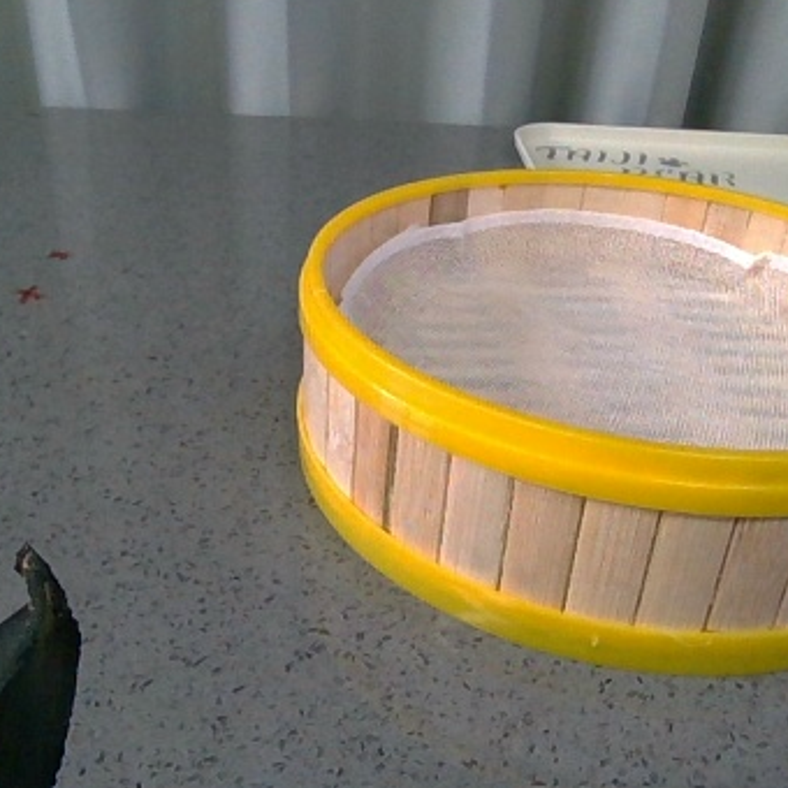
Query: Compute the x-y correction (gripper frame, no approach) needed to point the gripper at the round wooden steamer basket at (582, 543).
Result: 4.2 centimeters to the right; 6.6 centimeters down
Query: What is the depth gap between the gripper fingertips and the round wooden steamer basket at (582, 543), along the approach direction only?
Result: 10.1 centimeters
